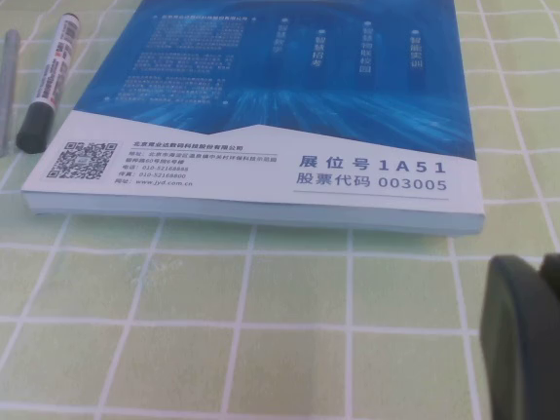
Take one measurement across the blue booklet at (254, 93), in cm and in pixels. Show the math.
Real span: about 20.9 cm
Opposite edges: (85, 93), (465, 93)
Span in the image = 465 - 85 = 380 px
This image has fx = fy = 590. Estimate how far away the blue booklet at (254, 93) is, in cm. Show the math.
Distance = focal length * real span / span in the image = 590 * 20.9 / 380 = 32.5 cm
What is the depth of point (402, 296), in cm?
26.1
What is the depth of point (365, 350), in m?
0.24
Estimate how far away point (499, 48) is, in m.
0.40
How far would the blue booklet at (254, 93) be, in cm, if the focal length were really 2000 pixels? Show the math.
Distance = focal length * real span / span in the image = 2000 * 20.9 / 380 = 110.0 cm
